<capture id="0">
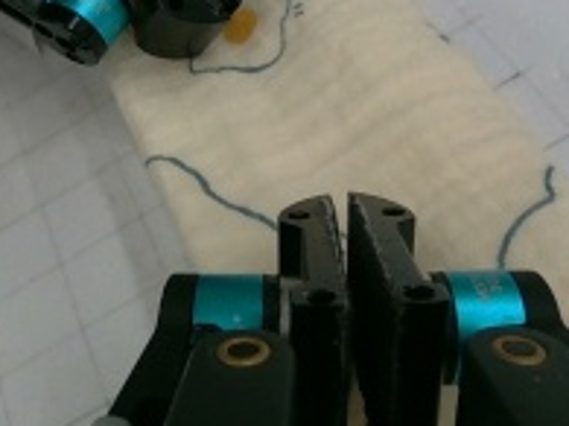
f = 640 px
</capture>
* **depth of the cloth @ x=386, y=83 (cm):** 12.1
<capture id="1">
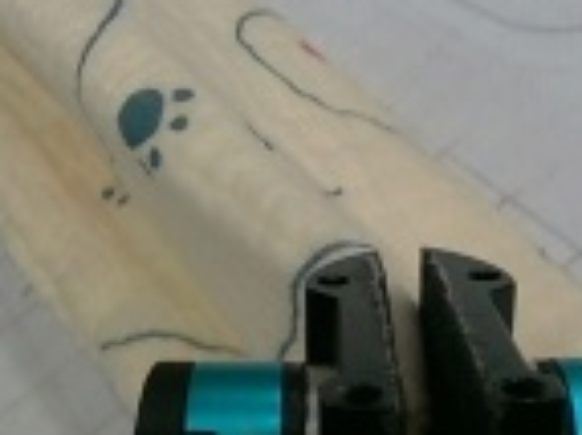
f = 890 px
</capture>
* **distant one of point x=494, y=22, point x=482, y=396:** point x=494, y=22
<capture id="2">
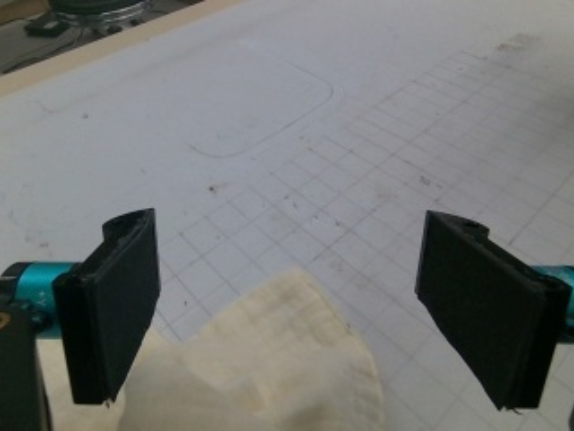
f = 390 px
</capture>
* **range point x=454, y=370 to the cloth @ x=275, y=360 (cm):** 8.5
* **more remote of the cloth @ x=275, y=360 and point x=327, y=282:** point x=327, y=282
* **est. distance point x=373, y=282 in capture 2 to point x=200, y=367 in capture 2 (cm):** 10.4
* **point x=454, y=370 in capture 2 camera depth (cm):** 19.1
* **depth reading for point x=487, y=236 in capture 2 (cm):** 9.0
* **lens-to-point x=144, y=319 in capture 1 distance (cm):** 18.0
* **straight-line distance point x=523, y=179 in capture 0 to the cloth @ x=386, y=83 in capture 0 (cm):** 3.4
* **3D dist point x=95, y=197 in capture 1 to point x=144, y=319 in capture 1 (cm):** 3.6
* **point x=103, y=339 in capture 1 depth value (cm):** 18.2
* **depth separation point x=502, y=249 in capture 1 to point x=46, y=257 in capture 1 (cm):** 4.1
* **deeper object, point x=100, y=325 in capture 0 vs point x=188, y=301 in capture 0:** point x=100, y=325 in capture 0
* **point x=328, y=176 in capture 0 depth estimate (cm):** 11.9
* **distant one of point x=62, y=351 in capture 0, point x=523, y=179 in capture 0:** point x=62, y=351 in capture 0
